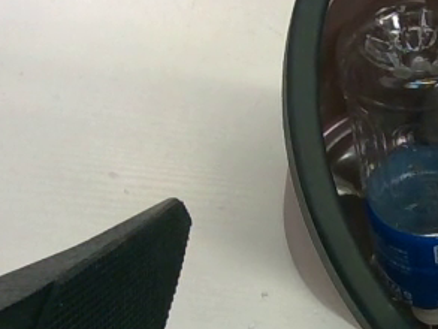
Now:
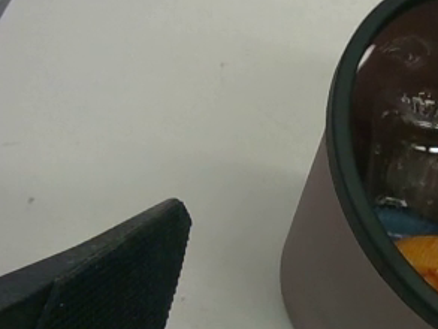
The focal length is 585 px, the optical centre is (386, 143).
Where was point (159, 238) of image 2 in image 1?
on the gripper
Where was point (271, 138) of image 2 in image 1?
[263, 49]
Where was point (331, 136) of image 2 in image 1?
[287, 124]
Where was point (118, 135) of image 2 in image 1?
[73, 60]
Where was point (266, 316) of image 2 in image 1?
[271, 269]
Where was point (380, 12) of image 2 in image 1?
out of view
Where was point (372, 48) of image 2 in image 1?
out of view
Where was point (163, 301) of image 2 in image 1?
on the gripper
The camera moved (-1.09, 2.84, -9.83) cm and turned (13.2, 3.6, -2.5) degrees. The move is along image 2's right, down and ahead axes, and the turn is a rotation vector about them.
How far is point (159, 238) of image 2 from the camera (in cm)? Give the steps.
In image 1: it moves with the camera, so can't triangulate
Estimated depth ≈ 13.6 cm
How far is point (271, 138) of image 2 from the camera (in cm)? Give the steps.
In image 1: (263, 49)
Lens distortion: small
Without the rotation = (263, 49) rotated by (-13.2, -3.6, 2.5) degrees = (227, 178)
Disparity in x = 227 - 271 = -44 px
Pixels from centre = 227 - 386 = -159 px
Depth = (focal length · move right - pixels from centre · move ahead) / disparity = (585 · (-1.09) - (-159) · (-9.83)) / (-44) = (-637.65 - 1562.97) / (-44) = -2200.62 / (-44) = 50.0 cm
